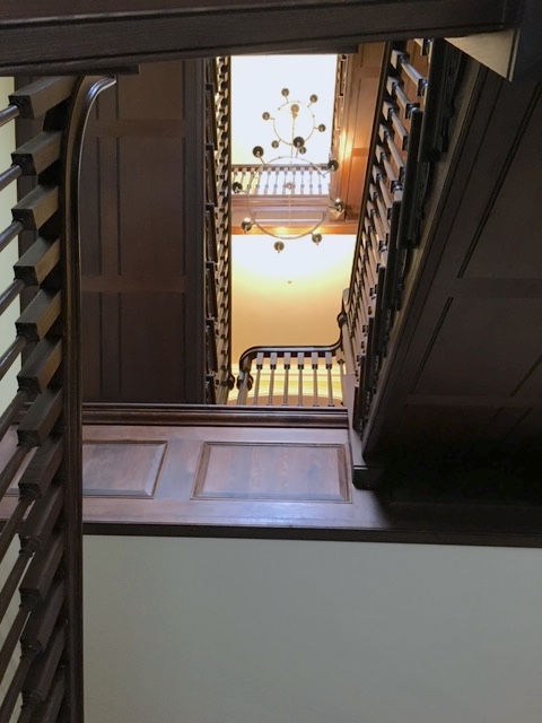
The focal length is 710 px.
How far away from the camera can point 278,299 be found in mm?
9344

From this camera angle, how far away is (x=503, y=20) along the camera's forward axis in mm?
996

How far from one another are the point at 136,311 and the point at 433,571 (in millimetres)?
2515

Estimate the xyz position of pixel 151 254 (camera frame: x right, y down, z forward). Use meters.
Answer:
(-0.75, -0.67, 4.49)

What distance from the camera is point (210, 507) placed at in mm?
3227

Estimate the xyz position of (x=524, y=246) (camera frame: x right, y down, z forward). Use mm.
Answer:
(595, -269, 1672)

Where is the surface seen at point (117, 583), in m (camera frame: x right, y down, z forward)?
(-0.70, 1.02, 3.26)

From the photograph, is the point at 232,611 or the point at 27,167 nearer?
the point at 27,167

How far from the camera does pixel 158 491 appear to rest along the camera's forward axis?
334cm

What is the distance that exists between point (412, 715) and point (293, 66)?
8318 millimetres

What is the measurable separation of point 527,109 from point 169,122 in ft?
10.6

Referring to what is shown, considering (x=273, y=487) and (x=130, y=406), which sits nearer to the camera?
(x=273, y=487)

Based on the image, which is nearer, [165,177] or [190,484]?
[190,484]

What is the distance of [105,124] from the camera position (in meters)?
4.17

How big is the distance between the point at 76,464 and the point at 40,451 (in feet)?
0.52

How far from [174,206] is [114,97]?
70cm

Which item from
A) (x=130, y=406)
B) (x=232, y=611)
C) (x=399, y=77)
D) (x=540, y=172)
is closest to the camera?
(x=540, y=172)

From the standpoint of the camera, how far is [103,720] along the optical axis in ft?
11.4

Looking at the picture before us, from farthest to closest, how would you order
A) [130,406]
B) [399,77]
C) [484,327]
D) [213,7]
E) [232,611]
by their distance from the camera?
1. [130,406]
2. [232,611]
3. [399,77]
4. [484,327]
5. [213,7]

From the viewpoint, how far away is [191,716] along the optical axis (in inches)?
136

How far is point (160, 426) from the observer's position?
383 cm

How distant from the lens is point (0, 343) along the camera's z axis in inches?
143

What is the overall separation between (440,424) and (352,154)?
4.22 m
